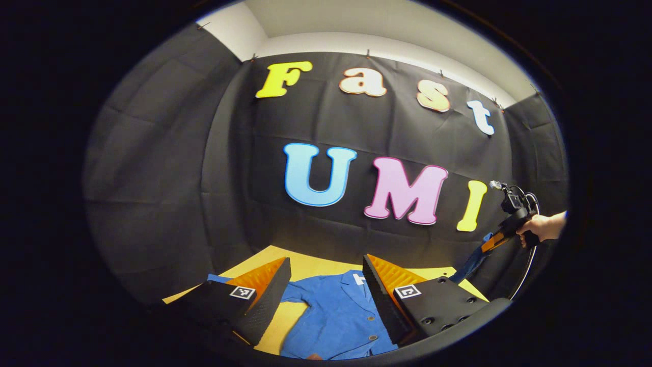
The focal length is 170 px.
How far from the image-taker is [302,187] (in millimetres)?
712

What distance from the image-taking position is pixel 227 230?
0.750 metres

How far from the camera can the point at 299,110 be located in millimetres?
671

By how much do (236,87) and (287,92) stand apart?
349mm

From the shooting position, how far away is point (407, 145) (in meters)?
0.621

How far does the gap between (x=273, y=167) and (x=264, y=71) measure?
2.228 ft

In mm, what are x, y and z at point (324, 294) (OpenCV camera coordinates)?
(-6, 449, 488)

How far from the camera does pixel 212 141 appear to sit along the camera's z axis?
2.169ft

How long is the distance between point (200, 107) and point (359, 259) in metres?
1.214

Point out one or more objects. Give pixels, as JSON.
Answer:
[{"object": "jacket", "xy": [333, 315]}]

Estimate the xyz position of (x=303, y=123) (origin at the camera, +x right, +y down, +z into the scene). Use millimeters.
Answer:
(-99, -338, 678)

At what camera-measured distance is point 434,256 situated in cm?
67.0

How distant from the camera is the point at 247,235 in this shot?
0.799 m

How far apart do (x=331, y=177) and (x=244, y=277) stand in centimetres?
62.3

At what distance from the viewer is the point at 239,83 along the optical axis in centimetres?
66.5
